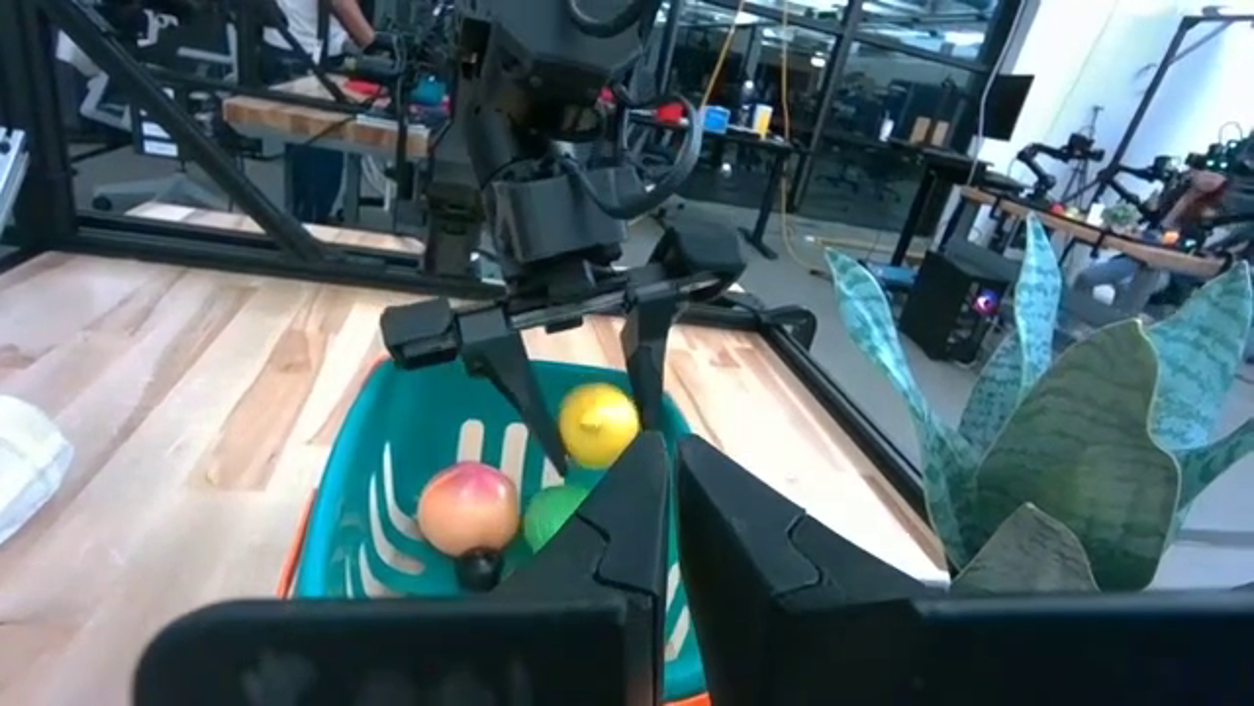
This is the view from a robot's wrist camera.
- Which side of the green plant @ (1061,432) needs a block so the peach @ (467,512) can't slide sideways into it, left or right, from the camera's view?
- left
- To swap the green plant @ (1061,432) and the peach @ (467,512), which way should someone at the camera slide the green plant @ (1061,432), right or left?
- left
